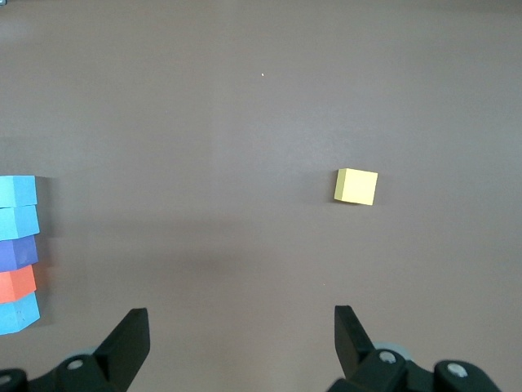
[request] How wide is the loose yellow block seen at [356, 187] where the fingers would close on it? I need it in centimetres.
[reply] 7.8 cm
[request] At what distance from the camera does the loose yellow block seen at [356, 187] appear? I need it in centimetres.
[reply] 59.1 cm
